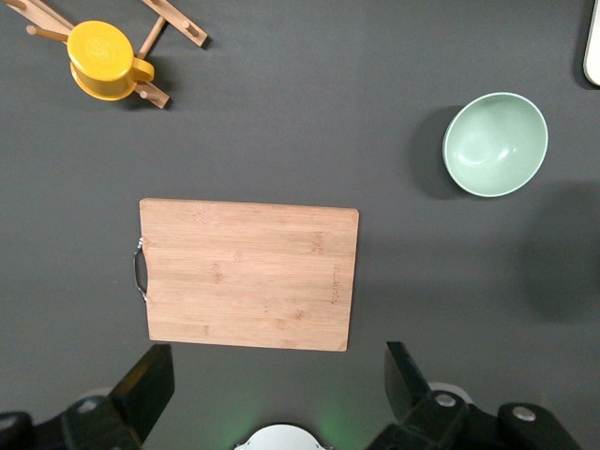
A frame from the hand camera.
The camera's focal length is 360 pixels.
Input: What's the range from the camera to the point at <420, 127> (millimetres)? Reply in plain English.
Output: The distance from the camera to the point at <420, 127> is 525 millimetres.
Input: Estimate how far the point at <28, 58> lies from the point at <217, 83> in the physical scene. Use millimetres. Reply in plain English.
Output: Measured in 3D, the distance from the point at <217, 83> to the point at <28, 58> is 270 millimetres.
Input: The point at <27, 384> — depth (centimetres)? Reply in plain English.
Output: In this image, the depth of the point at <27, 384> is roughly 65 centimetres.
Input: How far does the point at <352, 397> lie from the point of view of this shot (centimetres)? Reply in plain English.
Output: The estimated depth of the point at <352, 397> from the camera is 64 centimetres.
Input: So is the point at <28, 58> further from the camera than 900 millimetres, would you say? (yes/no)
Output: no
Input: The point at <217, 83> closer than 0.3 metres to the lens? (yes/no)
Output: no
